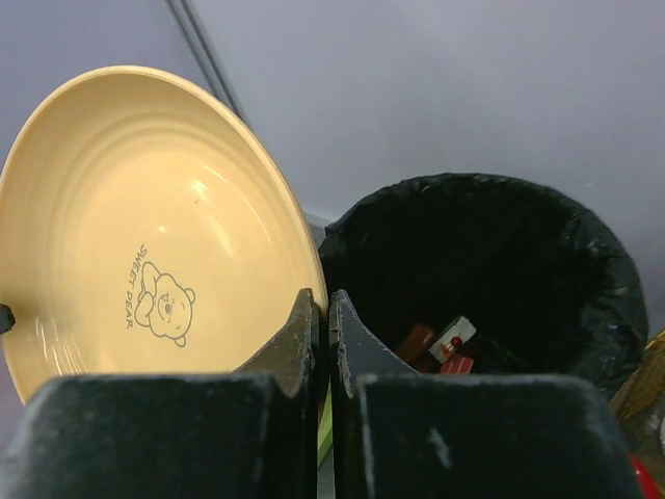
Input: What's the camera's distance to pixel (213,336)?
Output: 17.6 centimetres
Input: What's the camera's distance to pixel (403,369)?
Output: 7.9 centimetres
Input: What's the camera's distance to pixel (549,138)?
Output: 44.9 centimetres
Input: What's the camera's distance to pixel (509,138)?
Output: 47.9 centimetres
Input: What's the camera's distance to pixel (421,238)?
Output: 46.1 centimetres
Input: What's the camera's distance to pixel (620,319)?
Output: 26.3 centimetres
